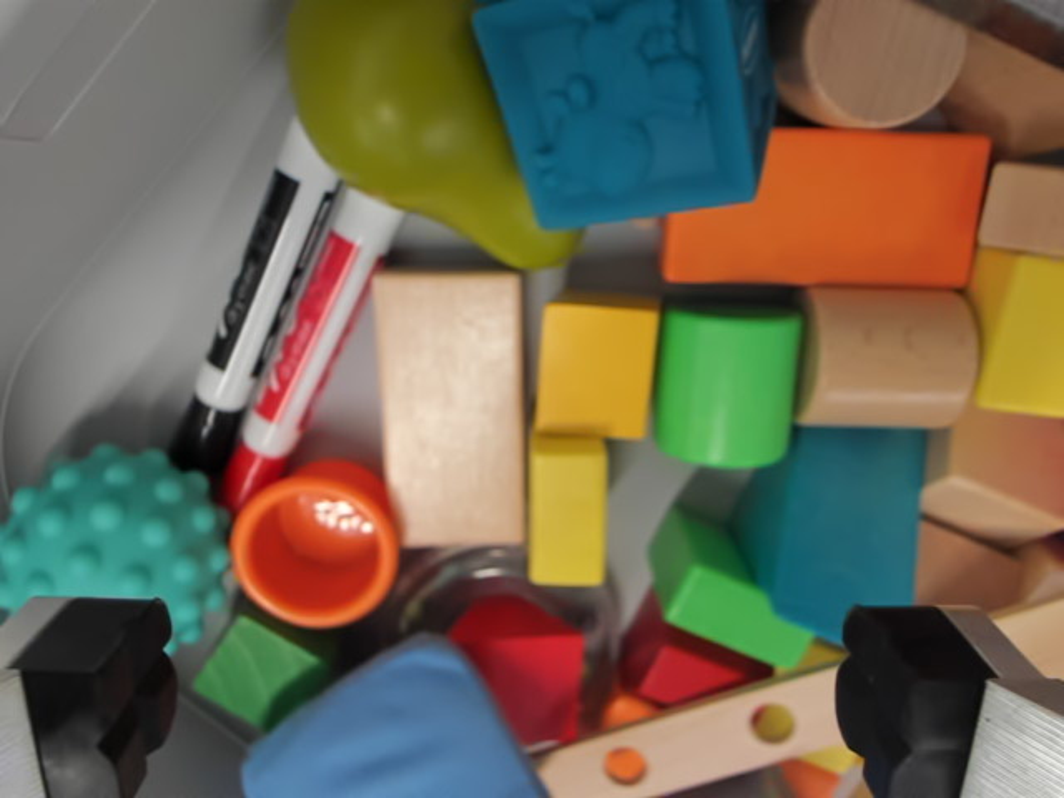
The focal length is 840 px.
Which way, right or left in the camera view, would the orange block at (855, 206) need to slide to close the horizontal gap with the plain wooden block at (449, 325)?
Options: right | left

left

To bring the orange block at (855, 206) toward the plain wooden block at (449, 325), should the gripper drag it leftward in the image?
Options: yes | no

yes

